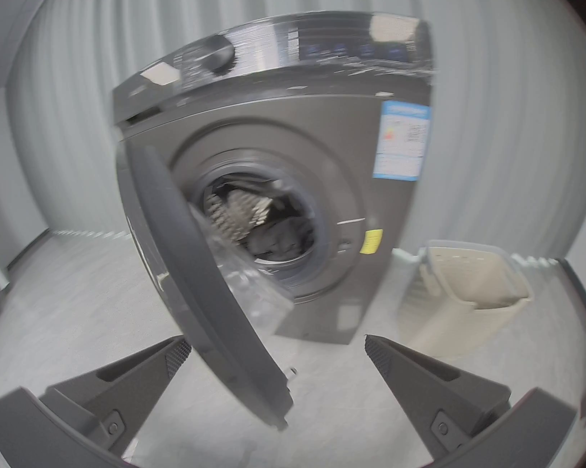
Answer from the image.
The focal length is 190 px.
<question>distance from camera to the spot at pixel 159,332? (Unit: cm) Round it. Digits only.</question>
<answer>63</answer>
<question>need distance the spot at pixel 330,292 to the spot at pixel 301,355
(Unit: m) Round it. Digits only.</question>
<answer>0.33</answer>
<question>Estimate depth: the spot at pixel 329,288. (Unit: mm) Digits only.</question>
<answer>438</answer>
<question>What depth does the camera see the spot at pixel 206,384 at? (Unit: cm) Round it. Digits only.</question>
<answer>49</answer>
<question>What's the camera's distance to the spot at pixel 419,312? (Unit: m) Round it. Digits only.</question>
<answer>0.51</answer>
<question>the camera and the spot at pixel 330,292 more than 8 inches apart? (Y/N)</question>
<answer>Y.</answer>
